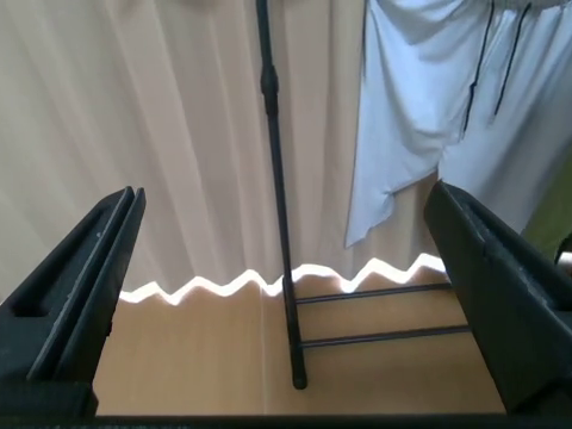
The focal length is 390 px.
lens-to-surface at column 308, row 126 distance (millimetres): 1041
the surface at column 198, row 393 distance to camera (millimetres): 1150
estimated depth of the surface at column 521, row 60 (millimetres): 684
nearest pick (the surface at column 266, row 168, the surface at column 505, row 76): surface at column 505, row 76
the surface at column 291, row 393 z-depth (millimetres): 1129
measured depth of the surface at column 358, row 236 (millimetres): 1124
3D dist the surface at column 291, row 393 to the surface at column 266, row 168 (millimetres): 650
